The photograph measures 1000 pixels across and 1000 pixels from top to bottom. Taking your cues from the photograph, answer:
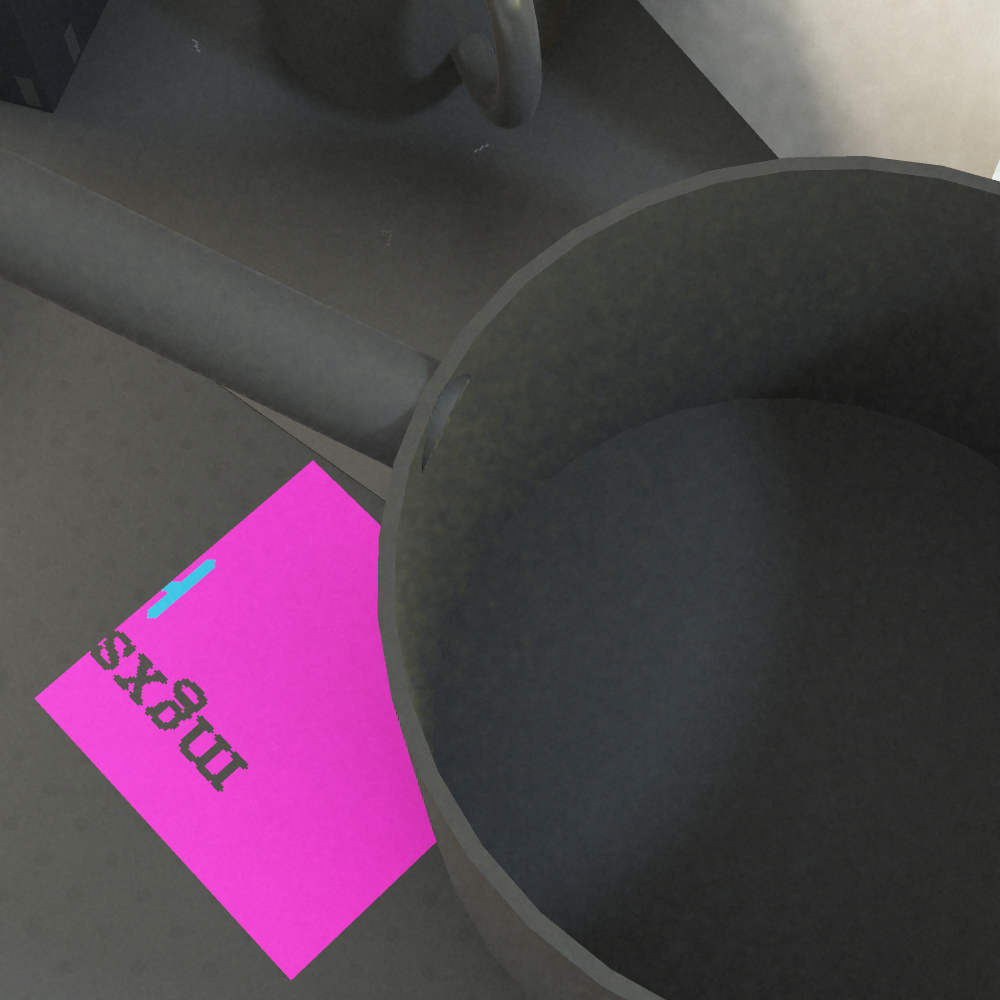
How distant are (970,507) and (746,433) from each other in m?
0.054

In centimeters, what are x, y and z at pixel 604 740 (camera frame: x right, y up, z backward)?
(2.3, -5.2, -40.0)

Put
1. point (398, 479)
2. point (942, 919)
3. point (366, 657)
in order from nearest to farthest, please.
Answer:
point (398, 479)
point (942, 919)
point (366, 657)

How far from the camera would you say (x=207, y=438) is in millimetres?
436

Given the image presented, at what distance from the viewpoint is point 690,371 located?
41.6 centimetres

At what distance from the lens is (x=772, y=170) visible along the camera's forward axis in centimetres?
35.1

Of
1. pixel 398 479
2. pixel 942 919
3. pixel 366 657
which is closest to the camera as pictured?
pixel 398 479

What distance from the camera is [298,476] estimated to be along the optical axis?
17.00 inches

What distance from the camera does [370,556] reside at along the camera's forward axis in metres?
0.423

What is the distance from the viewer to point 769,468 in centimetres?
42.6

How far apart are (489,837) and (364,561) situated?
0.235 feet

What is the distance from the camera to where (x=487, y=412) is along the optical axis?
36.6cm

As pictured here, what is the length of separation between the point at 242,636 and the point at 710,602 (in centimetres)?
10.6

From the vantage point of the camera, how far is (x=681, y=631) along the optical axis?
410mm

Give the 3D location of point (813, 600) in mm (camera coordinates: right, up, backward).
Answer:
(70, -23, -412)

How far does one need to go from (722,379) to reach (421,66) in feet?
0.362

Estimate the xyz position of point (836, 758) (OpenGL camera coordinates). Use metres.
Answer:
(0.073, -0.056, -0.398)

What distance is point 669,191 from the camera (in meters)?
0.349

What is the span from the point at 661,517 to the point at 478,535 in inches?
1.76

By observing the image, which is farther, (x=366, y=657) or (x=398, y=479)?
(x=366, y=657)

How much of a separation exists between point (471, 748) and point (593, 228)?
12.0 cm

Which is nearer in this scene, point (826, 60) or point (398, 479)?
point (398, 479)
